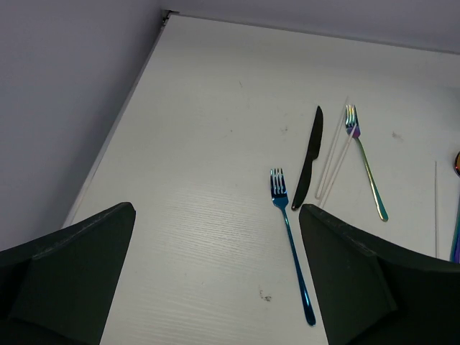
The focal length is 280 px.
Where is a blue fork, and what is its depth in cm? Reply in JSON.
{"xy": [280, 200], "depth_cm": 41.4}
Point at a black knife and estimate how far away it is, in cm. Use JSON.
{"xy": [317, 131], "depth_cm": 48.0}
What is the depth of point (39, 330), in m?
0.08
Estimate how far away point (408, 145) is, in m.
0.47
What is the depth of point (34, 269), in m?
0.07
